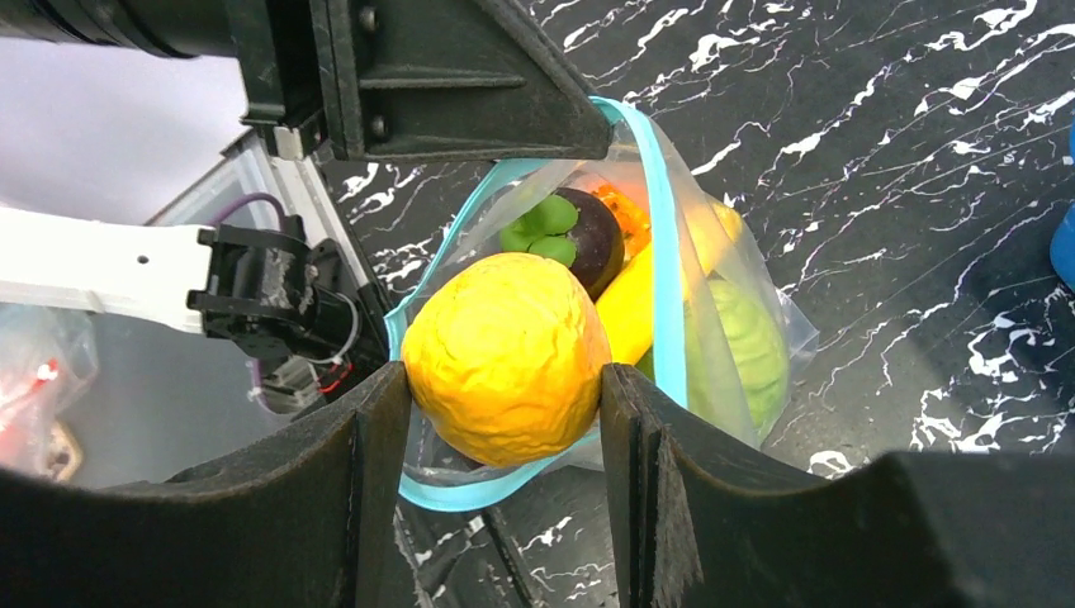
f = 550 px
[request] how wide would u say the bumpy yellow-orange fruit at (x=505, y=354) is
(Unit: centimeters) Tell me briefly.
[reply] The physical width of the bumpy yellow-orange fruit at (x=505, y=354) comes out to 5.2 cm.
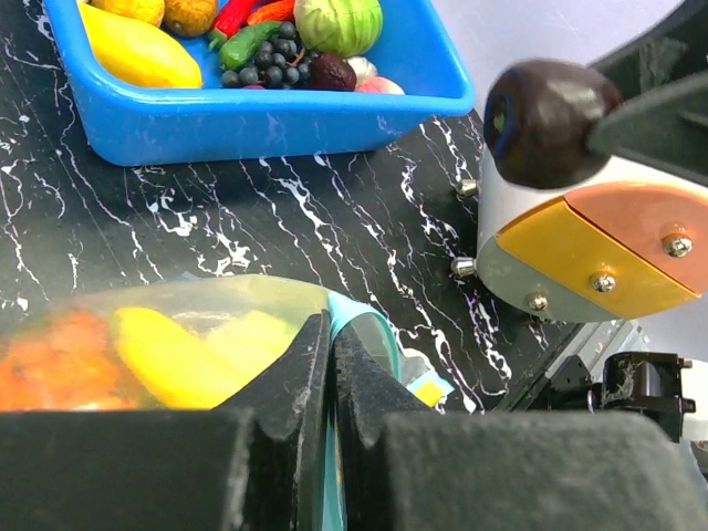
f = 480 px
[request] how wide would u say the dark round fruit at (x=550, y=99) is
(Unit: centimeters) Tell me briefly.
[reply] The physical width of the dark round fruit at (x=550, y=99) comes out to 4.9 cm.
